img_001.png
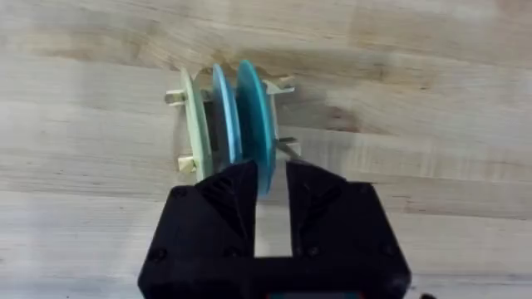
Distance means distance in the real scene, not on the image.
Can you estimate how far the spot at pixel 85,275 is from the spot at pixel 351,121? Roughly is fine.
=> approximately 34 cm
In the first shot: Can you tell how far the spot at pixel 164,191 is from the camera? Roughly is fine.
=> approximately 32 cm
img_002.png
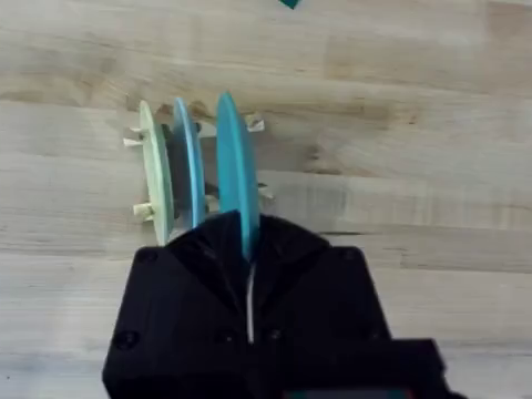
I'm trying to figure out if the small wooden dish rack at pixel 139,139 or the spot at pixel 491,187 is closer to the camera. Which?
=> the small wooden dish rack at pixel 139,139
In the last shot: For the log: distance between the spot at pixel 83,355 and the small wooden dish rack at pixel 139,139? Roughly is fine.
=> approximately 21 cm
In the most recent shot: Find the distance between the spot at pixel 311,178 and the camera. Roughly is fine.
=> approximately 40 cm
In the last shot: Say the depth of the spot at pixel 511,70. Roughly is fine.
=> approximately 42 cm
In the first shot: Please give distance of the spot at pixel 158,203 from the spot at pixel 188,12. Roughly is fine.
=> approximately 20 cm
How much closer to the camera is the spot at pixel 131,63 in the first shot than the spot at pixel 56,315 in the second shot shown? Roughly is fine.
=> 7 cm
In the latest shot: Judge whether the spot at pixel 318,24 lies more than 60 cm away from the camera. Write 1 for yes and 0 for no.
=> 0
